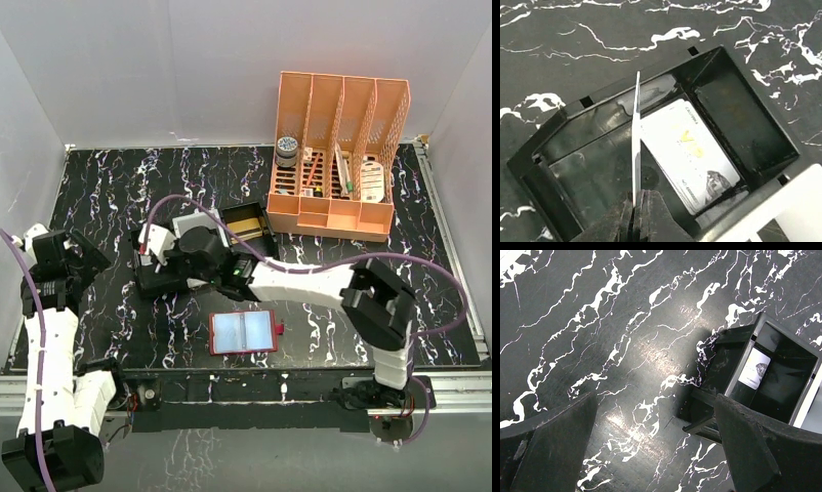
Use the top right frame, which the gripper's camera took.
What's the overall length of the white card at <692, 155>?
0.092m
